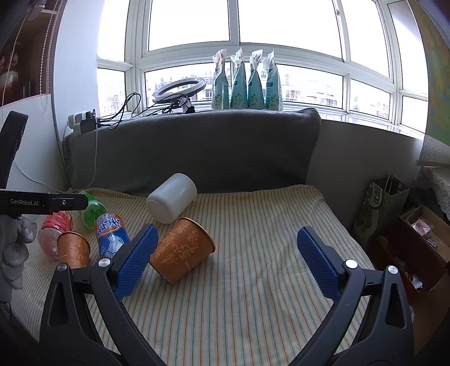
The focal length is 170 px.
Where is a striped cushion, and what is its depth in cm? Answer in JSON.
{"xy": [252, 304], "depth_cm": 17.4}
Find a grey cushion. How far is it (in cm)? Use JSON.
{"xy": [238, 150], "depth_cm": 42.5}
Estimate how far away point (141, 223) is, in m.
0.330
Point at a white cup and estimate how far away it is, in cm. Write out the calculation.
Location: (168, 201)
Edge pixels: (159, 185), (183, 209)
Apparent size = sqrt((183 - 159)^2 + (209 - 185)^2) = 34 px
Physical size ≈ 6.7 cm
Distance from the camera = focal length * physical size / apparent size = 170 * 6.7 / 34 = 33.5 cm
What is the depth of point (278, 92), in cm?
51.1
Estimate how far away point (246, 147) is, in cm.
42.2
